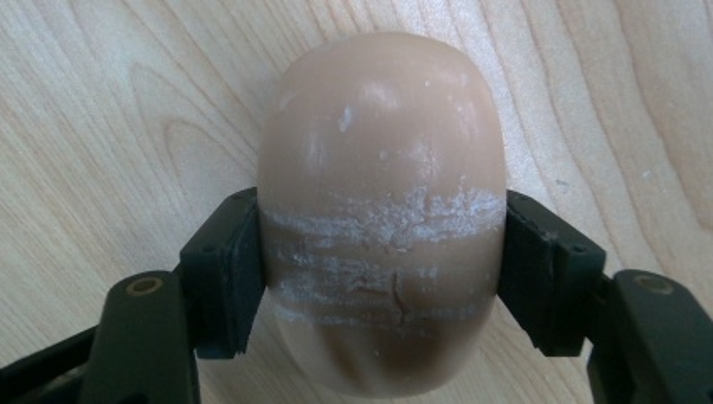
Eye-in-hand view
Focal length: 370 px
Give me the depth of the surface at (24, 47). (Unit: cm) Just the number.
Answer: 9.0
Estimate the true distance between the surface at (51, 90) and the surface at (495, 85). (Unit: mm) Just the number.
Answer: 114
